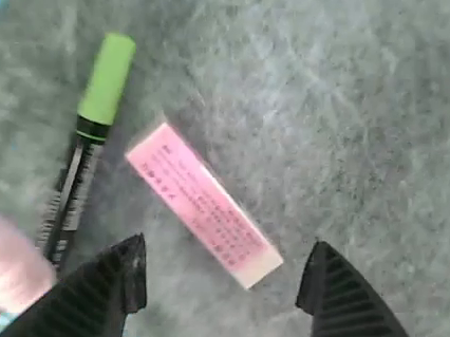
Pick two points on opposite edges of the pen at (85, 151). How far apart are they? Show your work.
Real size ≈ 1.0 cm
Endpoints: (69, 146), (99, 156)
Size in the image = sqrt((99 - 69)^2 + (156 - 146)^2) = 32 px
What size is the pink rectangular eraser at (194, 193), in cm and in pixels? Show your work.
Real size ≈ 6.3 cm
Endpoints: (145, 137), (266, 274)
Size in the image = sqrt((266 - 145)^2 + (274 - 137)^2) = 183 px
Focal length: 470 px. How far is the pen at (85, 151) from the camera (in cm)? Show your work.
Distance = focal length * real size / size in the image = 470 * 1.0 / 32 = 14.7 cm
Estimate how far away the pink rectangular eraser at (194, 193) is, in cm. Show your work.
Distance = focal length * real size / size in the image = 470 * 6.3 / 183 = 16.2 cm
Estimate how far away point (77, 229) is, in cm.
16.4
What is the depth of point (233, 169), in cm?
16.9
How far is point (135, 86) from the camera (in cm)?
15.7
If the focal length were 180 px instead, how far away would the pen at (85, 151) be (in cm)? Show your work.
Distance = focal length * real size / size in the image = 180 * 1.0 / 32 = 5.6 cm
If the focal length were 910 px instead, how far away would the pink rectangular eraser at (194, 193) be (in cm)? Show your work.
Distance = focal length * real size / size in the image = 910 * 6.3 / 183 = 31.3 cm
